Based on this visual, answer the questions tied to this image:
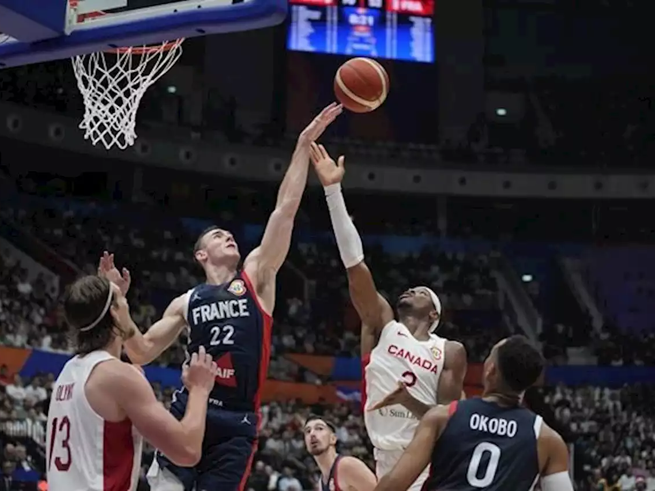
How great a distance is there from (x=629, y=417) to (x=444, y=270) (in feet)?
17.8

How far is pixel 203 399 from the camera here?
3.65 m

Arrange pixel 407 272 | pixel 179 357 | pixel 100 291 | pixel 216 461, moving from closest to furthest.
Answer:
pixel 100 291, pixel 216 461, pixel 179 357, pixel 407 272

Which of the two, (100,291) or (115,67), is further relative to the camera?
(115,67)

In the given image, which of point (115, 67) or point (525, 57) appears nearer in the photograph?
point (115, 67)

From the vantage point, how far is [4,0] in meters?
5.51

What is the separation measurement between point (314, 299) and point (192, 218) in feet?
10.3

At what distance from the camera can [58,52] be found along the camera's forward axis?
19.9 ft

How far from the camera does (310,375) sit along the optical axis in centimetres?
2006

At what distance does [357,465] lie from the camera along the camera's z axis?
6.58 m

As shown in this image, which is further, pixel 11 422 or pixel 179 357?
pixel 179 357

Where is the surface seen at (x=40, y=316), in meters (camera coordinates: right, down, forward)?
(-4.61, 1.14, 16.96)

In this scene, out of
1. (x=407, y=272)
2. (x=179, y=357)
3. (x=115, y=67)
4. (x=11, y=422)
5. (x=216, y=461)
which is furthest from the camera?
(x=407, y=272)

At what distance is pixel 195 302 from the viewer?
5235 millimetres

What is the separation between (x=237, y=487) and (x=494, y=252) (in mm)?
20151

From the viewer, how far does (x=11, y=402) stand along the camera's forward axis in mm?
14317

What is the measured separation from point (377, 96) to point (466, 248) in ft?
60.4

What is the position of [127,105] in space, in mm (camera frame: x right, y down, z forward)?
(-1420, -991, 7495)

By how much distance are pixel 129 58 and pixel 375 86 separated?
191 cm

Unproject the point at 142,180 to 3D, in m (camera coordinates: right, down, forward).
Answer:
(-3.91, -1.38, 22.31)

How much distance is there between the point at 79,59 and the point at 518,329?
1738cm

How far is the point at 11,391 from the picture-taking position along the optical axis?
1454cm

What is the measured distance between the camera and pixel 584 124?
25357mm
